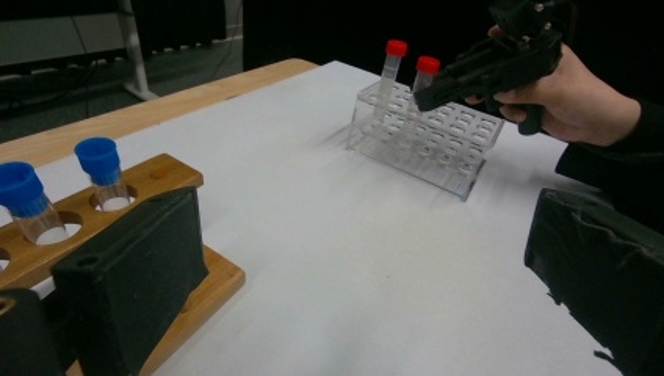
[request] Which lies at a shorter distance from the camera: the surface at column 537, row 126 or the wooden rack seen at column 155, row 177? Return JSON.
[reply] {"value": "wooden rack seen at column 155, row 177"}
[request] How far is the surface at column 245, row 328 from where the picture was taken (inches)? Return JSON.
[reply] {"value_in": 9}
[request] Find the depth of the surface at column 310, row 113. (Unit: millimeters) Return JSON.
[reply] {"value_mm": 484}
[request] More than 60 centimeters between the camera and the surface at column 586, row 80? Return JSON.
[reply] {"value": false}
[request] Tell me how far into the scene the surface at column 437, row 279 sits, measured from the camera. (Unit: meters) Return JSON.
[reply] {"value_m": 0.28}
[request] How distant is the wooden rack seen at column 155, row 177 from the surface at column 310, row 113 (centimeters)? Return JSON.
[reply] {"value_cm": 31}
